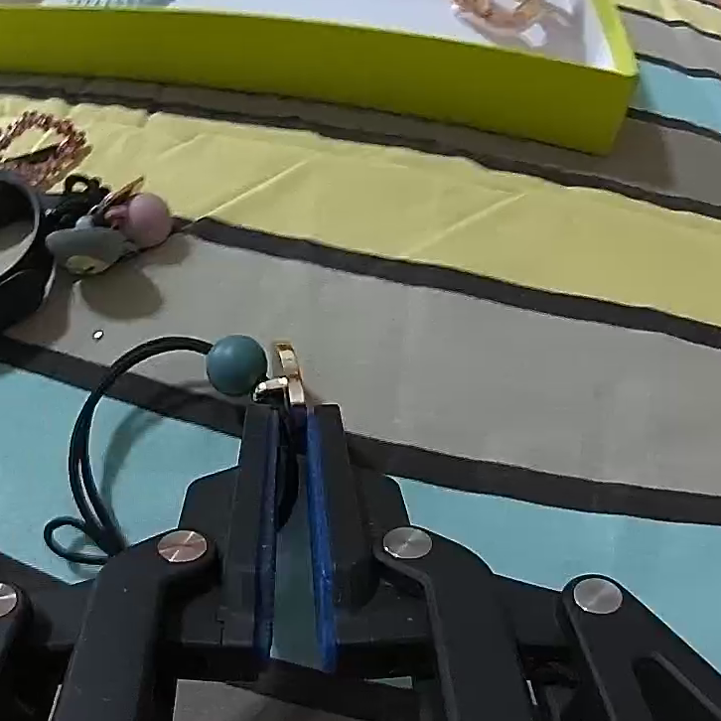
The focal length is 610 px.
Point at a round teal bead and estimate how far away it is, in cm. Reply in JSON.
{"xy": [237, 364], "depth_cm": 12.7}
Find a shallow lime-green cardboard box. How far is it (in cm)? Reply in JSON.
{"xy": [513, 90], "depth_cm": 17.9}
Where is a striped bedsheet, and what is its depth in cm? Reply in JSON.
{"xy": [635, 364], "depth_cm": 13.7}
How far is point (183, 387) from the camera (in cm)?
13.9
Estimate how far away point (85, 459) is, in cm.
12.8
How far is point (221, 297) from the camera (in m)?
0.16
